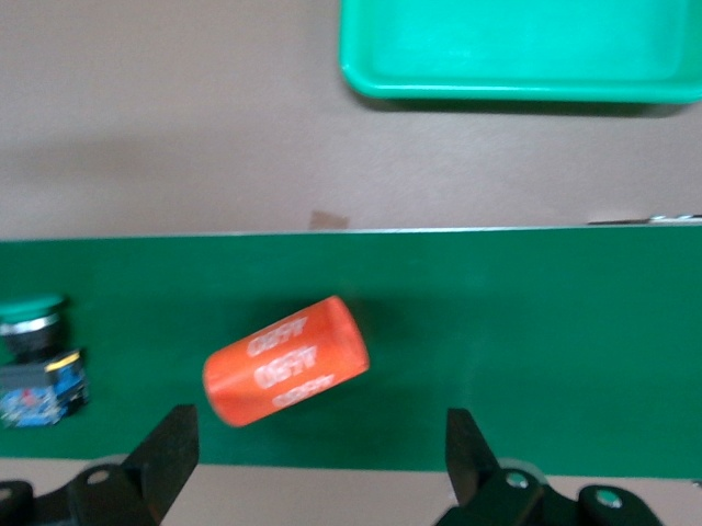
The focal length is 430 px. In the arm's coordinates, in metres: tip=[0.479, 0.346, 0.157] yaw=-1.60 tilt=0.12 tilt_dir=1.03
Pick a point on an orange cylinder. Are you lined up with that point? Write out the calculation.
Orange cylinder: pixel (286, 358)
Going straight down, the gripper lands at: (338, 387)
Offset right in the picture ≈ -0.022 m
Offset up in the picture ≈ 0.014 m
Picture right, in the arm's axes = (cos(yaw), sin(yaw)) = (cos(-1.60), sin(-1.60)) = (-0.029, -1.000)
Picture up, in the arm's axes = (-sin(yaw), cos(yaw)) = (1.000, -0.029)
Move = offset right × picture right + offset up × picture up = -0.022 × (-0.029, -1.000) + 0.014 × (1.000, -0.029) = (0.015, 0.022) m
Target = tip + move = (0.479, 0.346) + (0.015, 0.022) = (0.494, 0.368) m
Distance to move = √(0.015² + 0.022²) = 0.027 m
Lined up (within 0.02 m)? 0.027 ≥ 0.02, so no
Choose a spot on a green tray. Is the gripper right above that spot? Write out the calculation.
Green tray: pixel (517, 56)
Going straight down, the gripper lands at: (338, 387)
Offset right in the picture ≈ 0.114 m
Offset up in the picture ≈ 0.197 m
Picture right, in the arm's axes = (cos(yaw), sin(yaw)) = (cos(-1.60), sin(-1.60)) = (-0.029, -1.000)
Picture up, in the arm's axes = (-sin(yaw), cos(yaw)) = (1.000, -0.029)
Move = offset right × picture right + offset up × picture up = 0.114 × (-0.029, -1.000) + 0.197 × (1.000, -0.029) = (0.194, -0.120) m
Target = tip + move = (0.479, 0.346) + (0.194, -0.120) = (0.673, 0.226) m
Distance to move = √(0.194² + (-0.120)²) = 0.228 m
Lined up (within 0.02 m)? 0.228 ≥ 0.02, so no
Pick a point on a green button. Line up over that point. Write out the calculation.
Green button: pixel (34, 372)
Going straight down, the gripper lands at: (338, 387)
Offset right in the picture ≈ -0.189 m
Offset up in the picture ≈ -0.008 m (measured in the arm's xy plane; from this camera angle, the point appears above the landing spot)
Picture right, in the arm's axes = (cos(yaw), sin(yaw)) = (cos(-1.60), sin(-1.60)) = (-0.029, -1.000)
Picture up, in the arm's axes = (-sin(yaw), cos(yaw)) = (1.000, -0.029)
Move = offset right × picture right + offset up × picture up = -0.189 × (-0.029, -1.000) + (-0.008) × (1.000, -0.029) = (-0.003, 0.189) m
Target = tip + move = (0.479, 0.346) + (-0.003, 0.189) = (0.476, 0.535) m
Distance to move = √((-0.003)² + 0.189²) = 0.189 m
Already lined up (within 0.02 m)? 0.189 ≥ 0.02, so no
